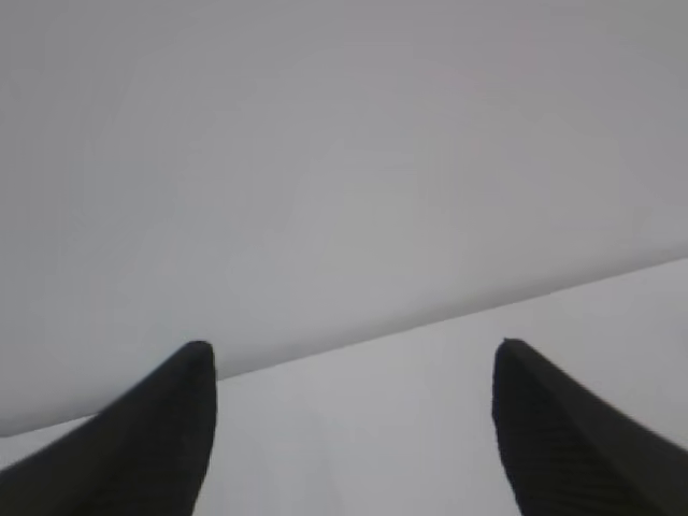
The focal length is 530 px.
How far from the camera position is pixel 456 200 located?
43.1 cm

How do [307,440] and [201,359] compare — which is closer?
[201,359]

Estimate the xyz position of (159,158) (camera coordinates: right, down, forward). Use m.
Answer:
(-0.120, -0.054, 0.347)

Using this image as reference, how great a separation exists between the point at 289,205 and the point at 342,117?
0.08m

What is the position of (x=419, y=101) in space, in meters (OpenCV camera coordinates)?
(0.053, -0.097, 0.369)

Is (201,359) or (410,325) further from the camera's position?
(410,325)

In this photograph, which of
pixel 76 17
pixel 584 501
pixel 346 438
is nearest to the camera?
pixel 584 501

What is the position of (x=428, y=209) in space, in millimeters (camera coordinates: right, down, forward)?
(69, -26, 429)

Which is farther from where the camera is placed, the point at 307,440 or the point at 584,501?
the point at 307,440

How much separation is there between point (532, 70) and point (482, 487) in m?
0.29

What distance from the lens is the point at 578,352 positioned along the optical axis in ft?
1.46

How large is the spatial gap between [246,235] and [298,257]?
0.155 feet

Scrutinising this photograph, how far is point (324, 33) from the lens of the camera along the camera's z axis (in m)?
0.32

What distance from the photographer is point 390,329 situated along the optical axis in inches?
19.84

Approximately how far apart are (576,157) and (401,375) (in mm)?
231

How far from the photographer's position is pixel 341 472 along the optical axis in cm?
37.5

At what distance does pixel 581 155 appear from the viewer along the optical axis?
436 millimetres

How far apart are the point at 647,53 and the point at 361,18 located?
0.22 m

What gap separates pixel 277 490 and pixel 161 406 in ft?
1.03

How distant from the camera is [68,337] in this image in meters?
0.41

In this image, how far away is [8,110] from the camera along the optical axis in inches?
12.05

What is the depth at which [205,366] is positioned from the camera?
0.359 ft

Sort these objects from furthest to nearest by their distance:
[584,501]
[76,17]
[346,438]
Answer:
[346,438] → [76,17] → [584,501]
